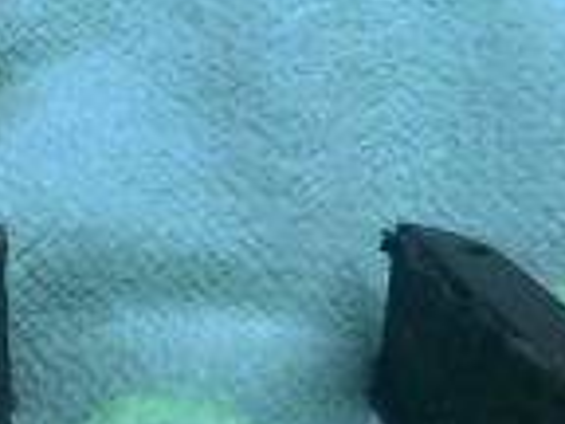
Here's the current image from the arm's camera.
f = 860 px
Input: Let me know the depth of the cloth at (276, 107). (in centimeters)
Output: Looks like 10.6 centimeters.
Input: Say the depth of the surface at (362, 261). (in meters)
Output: 0.101 meters from the camera.
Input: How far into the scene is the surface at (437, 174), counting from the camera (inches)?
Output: About 4.2 inches from the camera.
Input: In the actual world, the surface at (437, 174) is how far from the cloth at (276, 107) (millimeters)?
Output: My estimate is 21 millimeters.
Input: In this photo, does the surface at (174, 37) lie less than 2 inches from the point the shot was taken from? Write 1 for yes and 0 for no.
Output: 0
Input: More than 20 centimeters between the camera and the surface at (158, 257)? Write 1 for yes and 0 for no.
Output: 0
